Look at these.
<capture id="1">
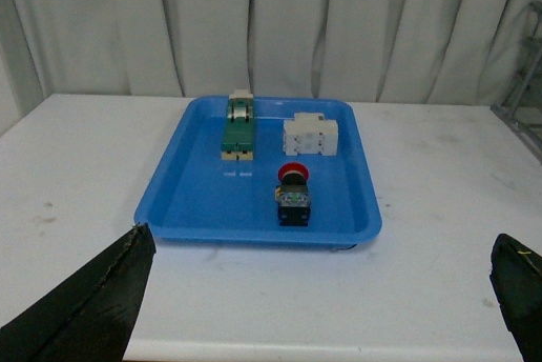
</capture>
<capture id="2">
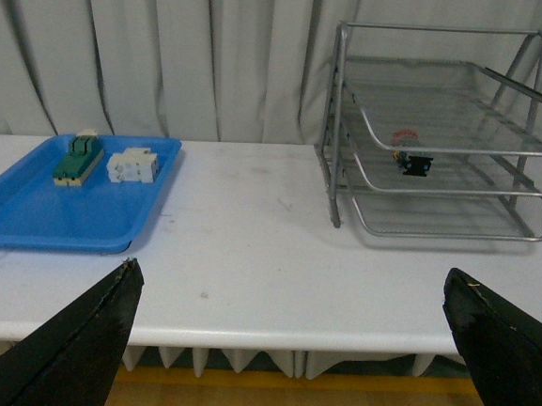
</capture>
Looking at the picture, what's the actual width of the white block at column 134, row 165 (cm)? 8.2 centimeters.
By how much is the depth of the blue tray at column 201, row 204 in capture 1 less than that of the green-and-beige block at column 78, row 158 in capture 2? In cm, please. 13.1 centimeters.
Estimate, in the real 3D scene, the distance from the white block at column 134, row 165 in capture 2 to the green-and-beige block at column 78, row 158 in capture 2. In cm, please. 10.7 centimeters.
